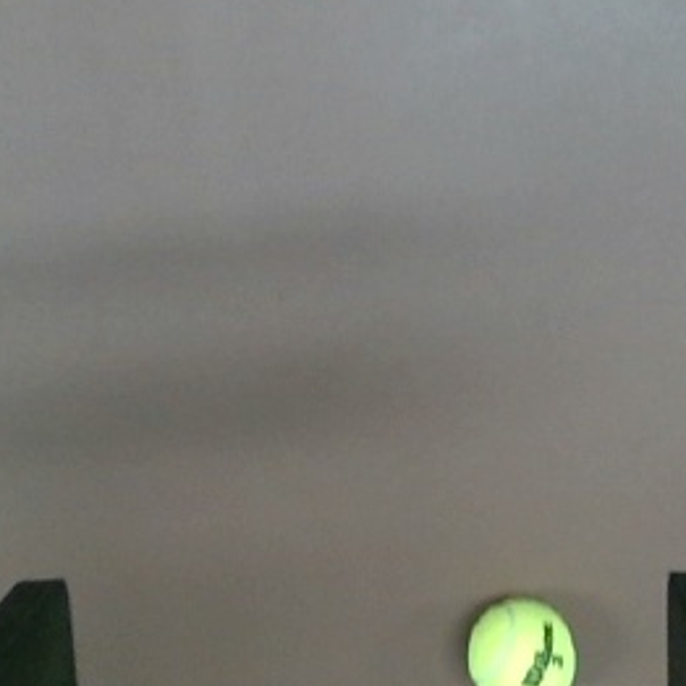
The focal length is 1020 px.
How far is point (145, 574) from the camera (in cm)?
67.3
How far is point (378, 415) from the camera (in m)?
0.656
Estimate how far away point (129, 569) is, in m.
0.673
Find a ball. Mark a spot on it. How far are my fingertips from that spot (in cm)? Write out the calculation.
Where the fingertips would meet: pixel (372, 590), depth ≈ 16.4 cm
Ball: pixel (522, 655), depth ≈ 62.1 cm
Forward = object depth − fingertip depth = 62.1 − 16.4 = 45.7 cm
Right of the fingertips ≈ 6.2 cm
Down from the fingertips ≈ 20.8 cm
Total distance = √(forward² + right² + down²) = √(45.7² + 6.2² + 20.8²) = 50.6 cm
